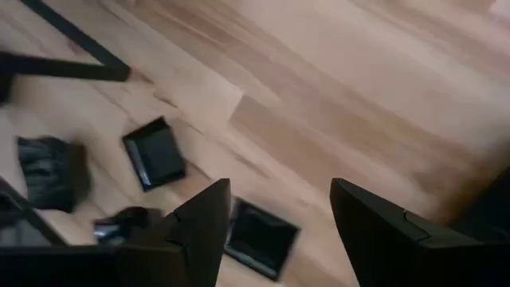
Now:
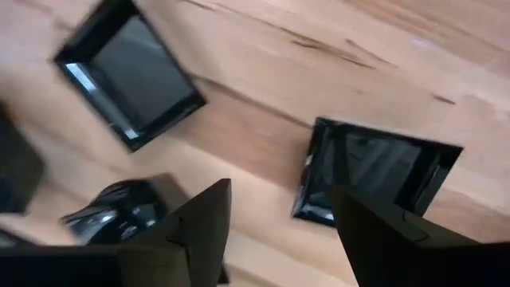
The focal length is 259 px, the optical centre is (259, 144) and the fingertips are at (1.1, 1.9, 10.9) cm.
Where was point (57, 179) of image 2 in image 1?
[94, 198]
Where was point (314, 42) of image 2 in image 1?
[244, 159]
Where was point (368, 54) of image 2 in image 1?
[269, 171]
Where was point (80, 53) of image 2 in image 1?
[136, 137]
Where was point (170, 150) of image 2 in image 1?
[164, 196]
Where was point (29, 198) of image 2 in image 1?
[76, 204]
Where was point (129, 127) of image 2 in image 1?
[146, 177]
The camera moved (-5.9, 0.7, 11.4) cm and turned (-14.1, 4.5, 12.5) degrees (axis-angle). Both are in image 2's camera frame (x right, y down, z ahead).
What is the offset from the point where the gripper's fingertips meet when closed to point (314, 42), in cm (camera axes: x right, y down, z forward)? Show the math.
Same point in image 1: (244, 159)
Lens distortion: small
Without the rotation = (244, 159) rotated by (14.1, -4.5, -12.5) degrees = (220, 100)
Disparity in x = 220 − 314 = -94 px
Pixels from centre = 220 − 259 = -39 px
Depth = (focal length × move right − pixels from centre × move ahead) ÷ disparity = (259 × (-5.9) − (-39) × 11.4) ÷ (-94) = (-1528.1 − (-444.6)) ÷ (-94) = -1083.5 ÷ (-94) = 11.5 cm
Right of the camera = (x − centre x) × depth ÷ focal length = (314 − 259) × 11.5 ÷ 259 = 2.4 cm
Down from the camera = (y − centre y) × depth ÷ focal length = (42 − 144) × 11.5 ÷ 259 = -4.5 cm
From the fingertips = (right, down, depth) − fingertips = (2.4, -4.5, 11.5) − (1.1, 1.9, 10.9) = (1.3, -6.4, 0.6) cm
Would the fingertips close on that exact spot? no
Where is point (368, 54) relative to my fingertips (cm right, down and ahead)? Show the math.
Same point in image 1: (269, 171)
Lens distortion: small
Without the rotation = (269, 171) rotated by (14.1, -4.5, -12.5) degrees = (247, 107)
Disparity in x = 247 − 368 = -121 px
Pixels from centre = 247 − 259 = -12 px
Depth = (focal length × move right − pixels from centre × move ahead) ÷ disparity = (259 × (-5.9) − (-12) × 11.4) ÷ (-121) = (-1528.1 − (-136.8)) ÷ (-121) = -1391.3 ÷ (-121) = 11.5 cm
Right of the camera = (x − centre x) × depth ÷ focal length = (368 − 259) × 11.5 ÷ 259 = 4.8 cm
Down from the camera = (y − centre y) × depth ÷ focal length = (54 − 144) × 11.5 ÷ 259 = -4.0 cm
From the fingertips = (right, down, depth) − fingertips = (4.8, -4.0, 11.5) − (1.1, 1.9, 10.9) = (3.7, -5.9, 0.6) cm
Would the fingertips close on that exact spot? no
